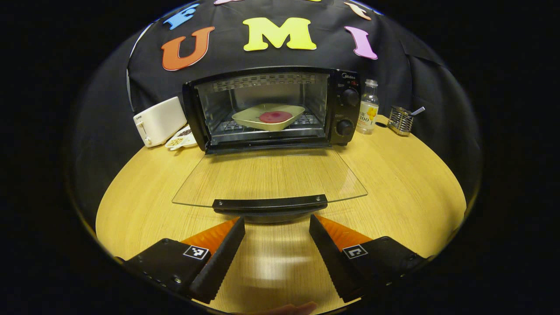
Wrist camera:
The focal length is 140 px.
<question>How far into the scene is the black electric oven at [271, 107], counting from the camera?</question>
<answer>35.5cm</answer>
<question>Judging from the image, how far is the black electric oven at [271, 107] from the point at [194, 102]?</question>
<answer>20.8cm</answer>
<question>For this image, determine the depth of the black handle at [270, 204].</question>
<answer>14.8cm</answer>
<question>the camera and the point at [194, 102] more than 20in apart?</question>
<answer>no</answer>
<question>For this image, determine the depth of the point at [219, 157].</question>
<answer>29.7cm</answer>
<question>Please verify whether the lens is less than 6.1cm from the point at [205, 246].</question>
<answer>no</answer>
